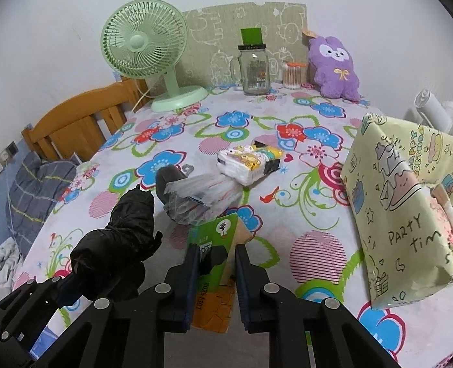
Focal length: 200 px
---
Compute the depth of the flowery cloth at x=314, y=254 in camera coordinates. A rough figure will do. approx. 161 millimetres
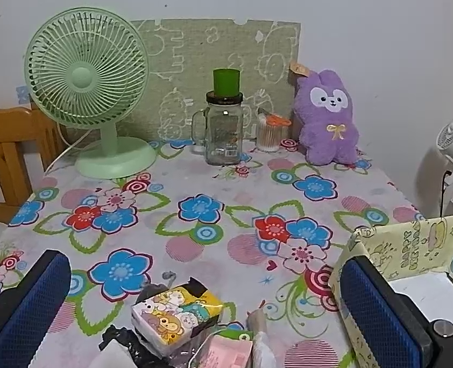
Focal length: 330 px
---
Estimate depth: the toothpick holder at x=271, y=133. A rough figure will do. approx. 705 millimetres
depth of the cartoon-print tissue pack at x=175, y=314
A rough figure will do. approx. 270 millimetres
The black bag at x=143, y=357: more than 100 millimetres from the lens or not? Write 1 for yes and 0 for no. 1
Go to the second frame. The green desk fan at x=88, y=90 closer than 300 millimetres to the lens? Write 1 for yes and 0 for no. 0
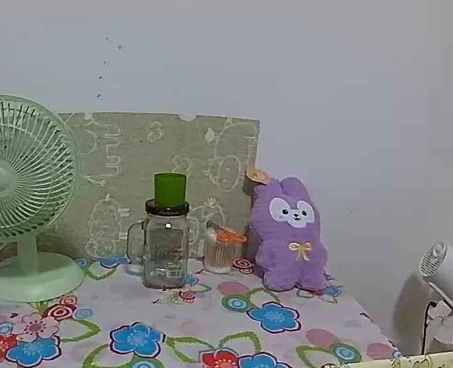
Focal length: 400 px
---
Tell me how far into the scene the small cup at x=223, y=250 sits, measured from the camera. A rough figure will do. approx. 710 millimetres
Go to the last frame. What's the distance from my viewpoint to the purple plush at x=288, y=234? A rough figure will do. approx. 694 millimetres
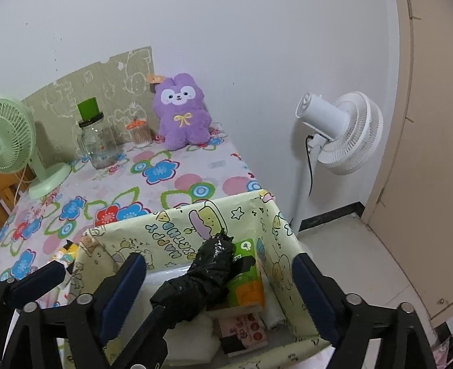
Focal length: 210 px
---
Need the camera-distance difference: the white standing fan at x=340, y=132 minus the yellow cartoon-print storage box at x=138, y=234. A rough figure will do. approx. 367 millimetres
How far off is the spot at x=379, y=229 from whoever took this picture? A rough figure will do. approx. 1006 millimetres
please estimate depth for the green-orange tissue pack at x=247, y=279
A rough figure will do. approx. 168 millimetres
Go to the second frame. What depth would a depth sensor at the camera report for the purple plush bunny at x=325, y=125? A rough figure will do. approx. 657 millimetres
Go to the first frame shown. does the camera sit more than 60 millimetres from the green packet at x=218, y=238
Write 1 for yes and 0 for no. 1
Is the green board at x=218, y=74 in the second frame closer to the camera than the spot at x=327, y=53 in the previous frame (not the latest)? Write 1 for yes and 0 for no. 1
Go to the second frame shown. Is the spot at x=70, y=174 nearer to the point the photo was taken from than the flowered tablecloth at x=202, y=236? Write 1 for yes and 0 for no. 0
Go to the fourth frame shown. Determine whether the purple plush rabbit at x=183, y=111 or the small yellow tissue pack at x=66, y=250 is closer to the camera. the small yellow tissue pack
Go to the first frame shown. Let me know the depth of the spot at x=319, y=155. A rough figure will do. approx. 266 millimetres
